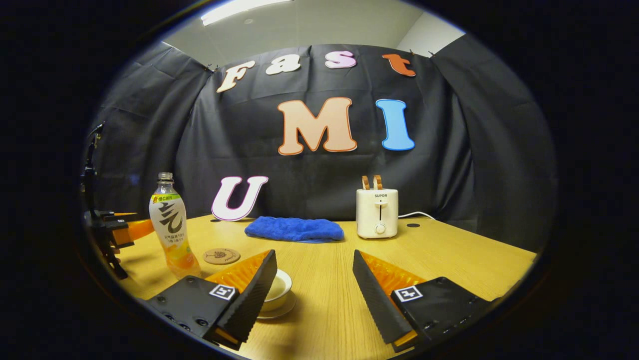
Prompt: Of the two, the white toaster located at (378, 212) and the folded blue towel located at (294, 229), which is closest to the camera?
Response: The white toaster, it seems.

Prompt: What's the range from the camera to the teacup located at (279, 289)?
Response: The camera is 5.9 in from the teacup located at (279, 289).

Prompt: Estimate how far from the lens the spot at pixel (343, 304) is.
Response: The camera is 6.7 in from the spot at pixel (343, 304).

